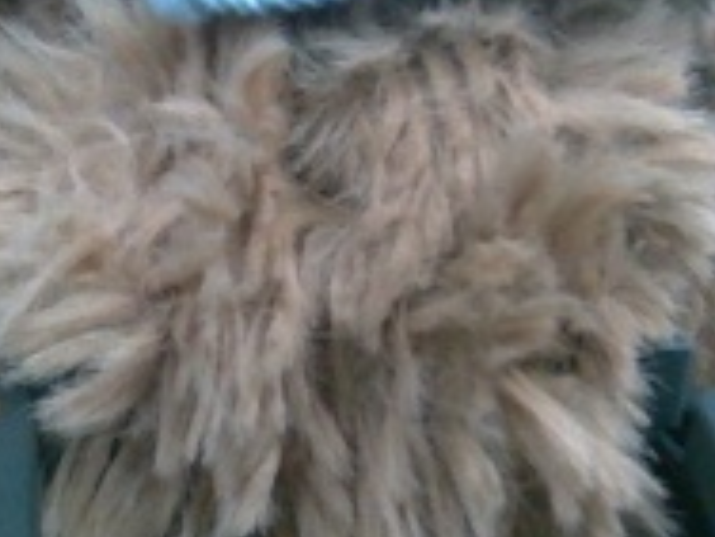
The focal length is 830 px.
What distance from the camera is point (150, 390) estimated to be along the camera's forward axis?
7.0cm

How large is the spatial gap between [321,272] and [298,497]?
0.062 feet

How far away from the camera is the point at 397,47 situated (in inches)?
2.93

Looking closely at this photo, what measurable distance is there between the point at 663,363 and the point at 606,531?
0.050 feet

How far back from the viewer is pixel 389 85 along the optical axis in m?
0.07

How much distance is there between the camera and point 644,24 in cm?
8.2

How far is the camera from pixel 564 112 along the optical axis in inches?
2.96

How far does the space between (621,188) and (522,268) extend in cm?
1.1

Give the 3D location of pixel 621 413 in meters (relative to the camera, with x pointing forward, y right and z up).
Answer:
(0.073, 0.022, -0.012)

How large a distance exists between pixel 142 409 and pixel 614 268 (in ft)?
0.14

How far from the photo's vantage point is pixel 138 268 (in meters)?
0.07

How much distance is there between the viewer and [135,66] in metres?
0.07

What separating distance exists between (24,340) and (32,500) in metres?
0.02

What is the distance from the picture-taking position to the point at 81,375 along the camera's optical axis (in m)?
0.07

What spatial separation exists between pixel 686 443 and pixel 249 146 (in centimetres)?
4.5

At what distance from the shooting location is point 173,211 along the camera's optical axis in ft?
0.23

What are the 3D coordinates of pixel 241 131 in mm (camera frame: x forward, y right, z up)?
(73, -11, 12)

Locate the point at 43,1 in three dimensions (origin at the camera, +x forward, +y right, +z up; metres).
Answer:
(0.079, -0.032, 0.027)
